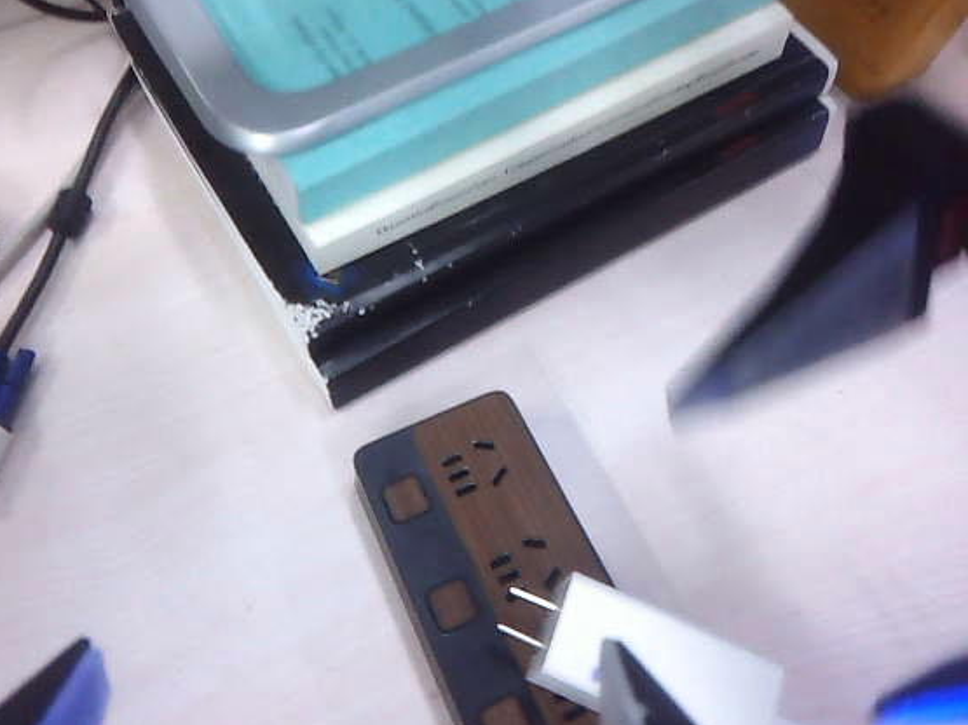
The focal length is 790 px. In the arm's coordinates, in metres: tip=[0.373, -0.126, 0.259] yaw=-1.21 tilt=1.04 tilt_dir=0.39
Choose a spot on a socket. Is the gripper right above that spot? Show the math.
Socket: pixel (463, 471)
Going straight down, the gripper lands: below the image
Gap right in the image ~ 0.014 m
Gap up in the image ~ 0.094 m
Image right, in the arm's axes = (cos(yaw), sin(yaw)) = (cos(-1.21), sin(-1.21)) = (0.353, -0.936)
Image up, in the arm's axes = (-sin(yaw), cos(yaw)) = (0.936, 0.353)
Move = gap right * image right + gap up * image up = 0.014 * (0.353, -0.936) + 0.094 * (0.936, 0.353) = (0.093, 0.020) m
New position = tip + move = (0.373, -0.126) + (0.093, 0.020) = (0.466, -0.106) m
Distance to move = sqrt(0.093**2 + 0.020**2) = 0.095 m
Lined up (within 0.02 m)? 0.095 >= 0.02, so no
